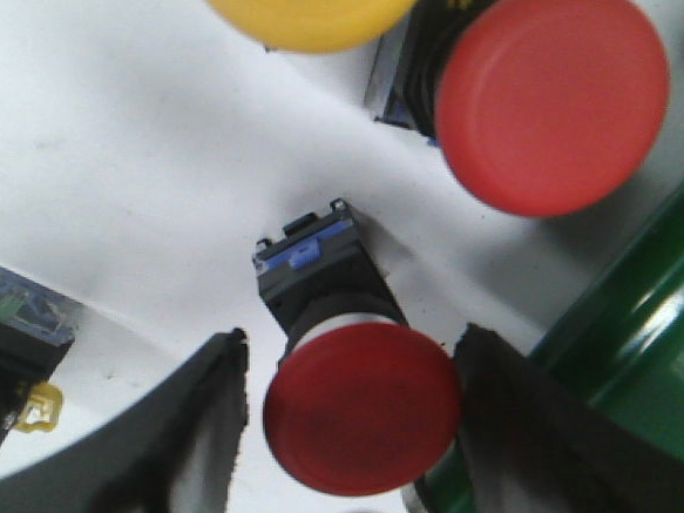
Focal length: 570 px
Along the camera's viewing axis, the spot at pixel (364,99) is 161 millimetres out.
The spot at pixel (228,86) sits 154 millimetres from the camera.
Of the pair the spot at pixel (676,449) and the spot at pixel (127,213), the one farther out is the spot at pixel (127,213).
